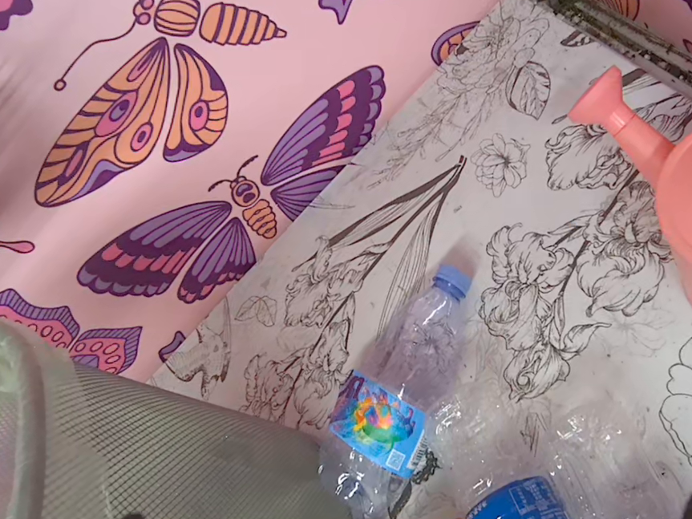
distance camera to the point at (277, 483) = 16.0 inches.
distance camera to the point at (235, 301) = 26.5 inches.
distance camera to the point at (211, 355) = 26.2 inches.
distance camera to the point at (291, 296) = 24.3 inches.
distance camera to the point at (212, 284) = 26.9 inches.
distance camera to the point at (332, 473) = 16.9 inches.
